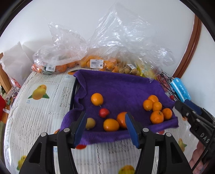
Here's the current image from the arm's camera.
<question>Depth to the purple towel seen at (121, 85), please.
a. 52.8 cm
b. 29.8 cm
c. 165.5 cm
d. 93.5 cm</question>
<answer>b</answer>
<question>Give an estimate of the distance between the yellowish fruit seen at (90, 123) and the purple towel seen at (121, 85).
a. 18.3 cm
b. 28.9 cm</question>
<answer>a</answer>
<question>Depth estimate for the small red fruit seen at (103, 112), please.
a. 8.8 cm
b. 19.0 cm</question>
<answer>b</answer>
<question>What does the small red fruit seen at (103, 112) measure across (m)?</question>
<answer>0.025 m</answer>
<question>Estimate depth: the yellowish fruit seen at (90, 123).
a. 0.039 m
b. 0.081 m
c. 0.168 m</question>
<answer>c</answer>
